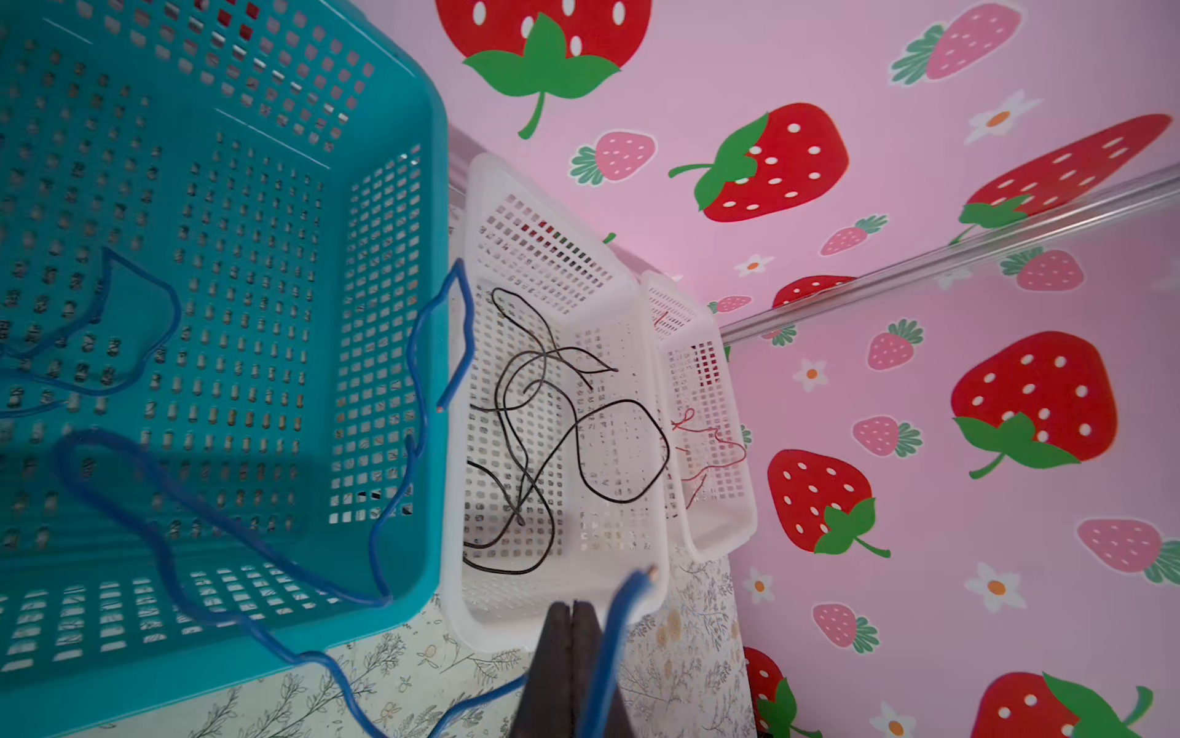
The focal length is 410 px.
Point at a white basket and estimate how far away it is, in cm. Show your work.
Pixel: (715, 526)
Edges: (689, 298), (715, 558)
Span in the image = sqrt((715 - 689)**2 + (558 - 298)**2) = 261 px
Physical span ~ 36.1 cm
Depth = focal length * physical span / span in the image = 410 * 36.1 / 261 = 56.7 cm
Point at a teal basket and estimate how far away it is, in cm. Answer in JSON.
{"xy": [223, 139], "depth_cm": 28.6}
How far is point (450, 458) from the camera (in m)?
0.247
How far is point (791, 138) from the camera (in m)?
0.463
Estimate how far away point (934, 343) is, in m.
0.689
